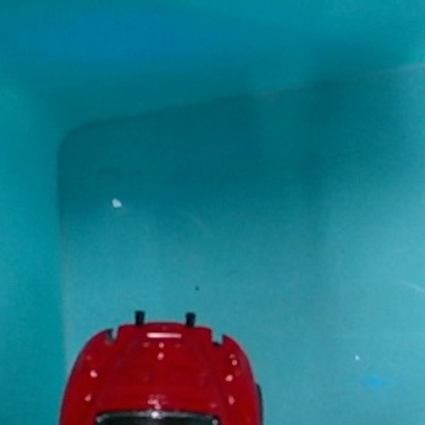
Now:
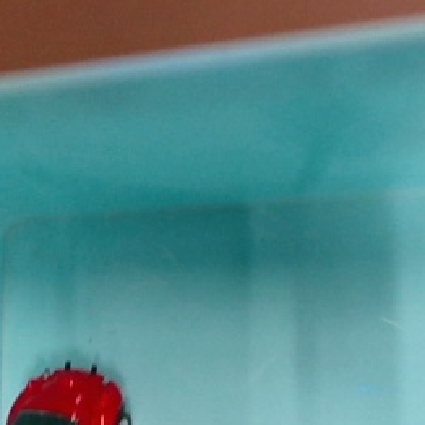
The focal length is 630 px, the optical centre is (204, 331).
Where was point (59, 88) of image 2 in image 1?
out of view
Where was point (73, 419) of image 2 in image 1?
moved
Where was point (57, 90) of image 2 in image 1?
out of view
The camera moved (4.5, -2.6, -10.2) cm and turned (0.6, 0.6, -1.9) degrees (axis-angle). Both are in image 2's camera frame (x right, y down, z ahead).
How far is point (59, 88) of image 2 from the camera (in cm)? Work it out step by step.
Same point in image 1: out of view, so can't triangulate
Depth by eye ≈ 16.3 cm
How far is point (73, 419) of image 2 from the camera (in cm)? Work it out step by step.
Same point in image 1: it moved, so can't triangulate
Depth by eye ≈ 23.3 cm
